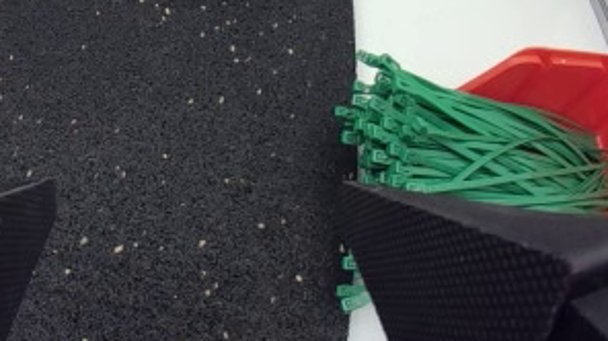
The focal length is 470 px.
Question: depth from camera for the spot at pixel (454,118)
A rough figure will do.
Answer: 30cm from the camera.

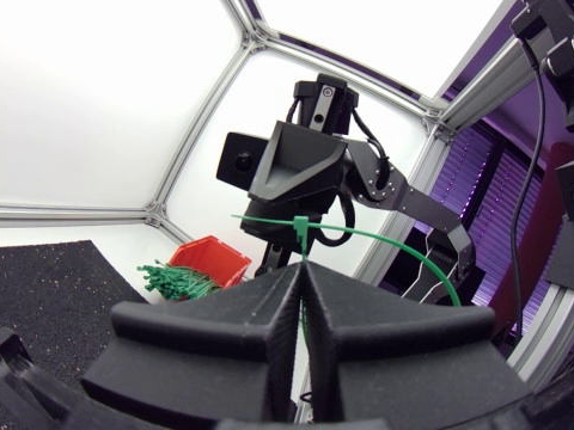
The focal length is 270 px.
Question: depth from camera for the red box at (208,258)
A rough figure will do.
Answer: 73cm from the camera.

